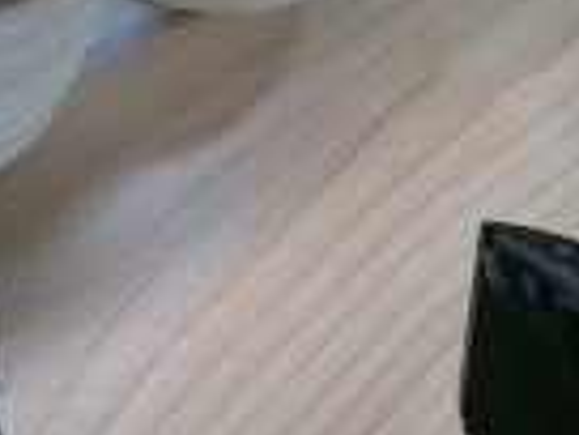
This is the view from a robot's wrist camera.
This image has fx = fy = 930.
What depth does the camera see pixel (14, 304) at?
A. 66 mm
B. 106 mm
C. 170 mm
C.
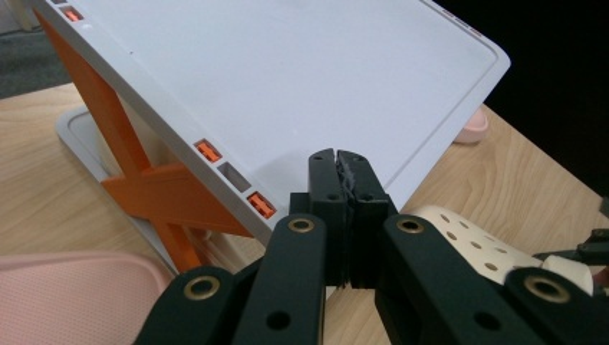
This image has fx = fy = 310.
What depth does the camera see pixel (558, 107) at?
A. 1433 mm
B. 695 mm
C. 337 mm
B.
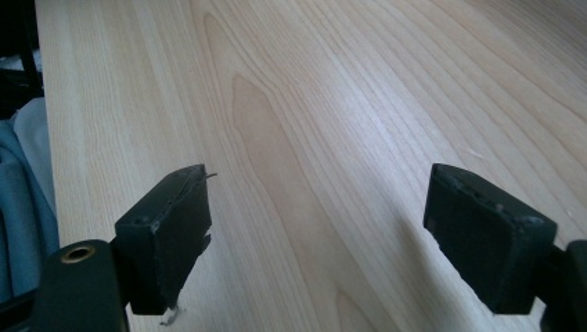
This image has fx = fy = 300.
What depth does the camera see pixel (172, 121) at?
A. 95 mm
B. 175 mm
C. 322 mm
B.
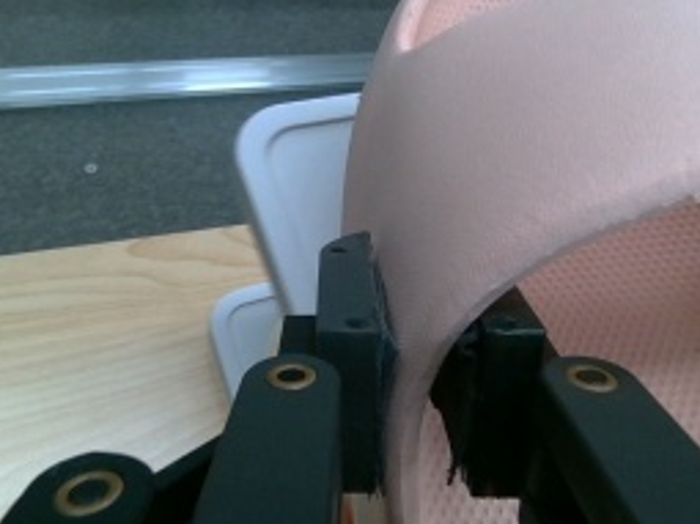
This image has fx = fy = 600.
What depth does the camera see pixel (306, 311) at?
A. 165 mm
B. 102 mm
A.
